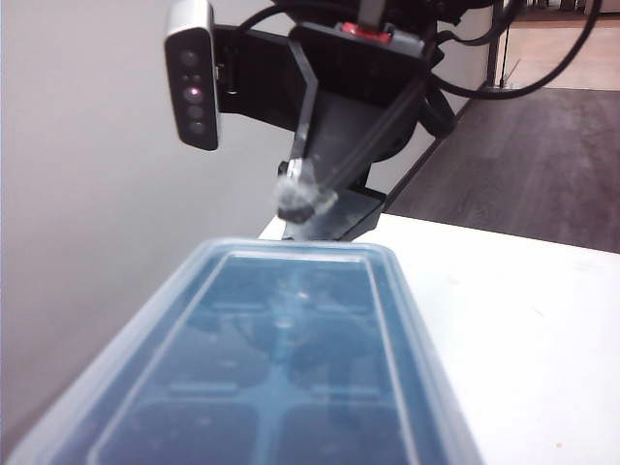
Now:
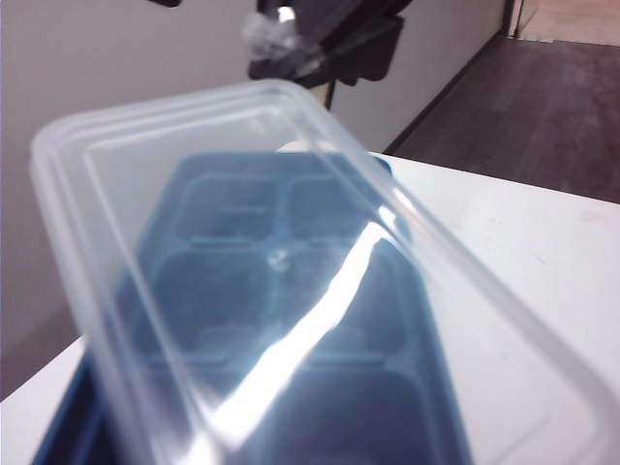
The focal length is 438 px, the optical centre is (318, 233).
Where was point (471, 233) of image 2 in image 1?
[472, 289]
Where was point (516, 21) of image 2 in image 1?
[501, 72]
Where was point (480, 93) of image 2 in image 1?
[472, 141]
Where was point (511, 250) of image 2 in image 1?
[512, 304]
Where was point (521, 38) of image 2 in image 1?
[507, 87]
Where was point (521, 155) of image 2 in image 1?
[517, 199]
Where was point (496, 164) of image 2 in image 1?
[494, 209]
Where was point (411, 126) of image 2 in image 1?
[407, 176]
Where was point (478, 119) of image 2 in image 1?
[472, 166]
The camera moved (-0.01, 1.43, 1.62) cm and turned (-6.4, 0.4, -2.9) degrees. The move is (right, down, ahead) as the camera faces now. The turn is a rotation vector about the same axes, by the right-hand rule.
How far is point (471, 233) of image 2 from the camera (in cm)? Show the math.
Match in image 1: (472, 289)
Lens distortion: small
Corrected for the turn = (472, 289) rotated by (6.4, -0.4, 2.9) degrees = (465, 247)
Shift in y = 247 - 233 = 14 px
Pixels from centre = 247 - 233 = 14 px
Depth = (focal length * move down - pixels from centre * move ahead) / shift = (438 * 1.43 - 14 * 1.62) / 14 = (626.34 - 22.68) / 14 = 603.66 / 14 = 43.1 cm
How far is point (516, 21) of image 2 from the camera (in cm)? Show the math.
Match in image 1: (501, 72)
Lens distortion: small
Corrected for the turn = (501, 72) rotated by (6.4, -0.4, 2.9) degrees = (516, 25)
Shift in y = 25 - 21 = 4 px, too small to triangulate
Estimated depth: about 299.2 cm
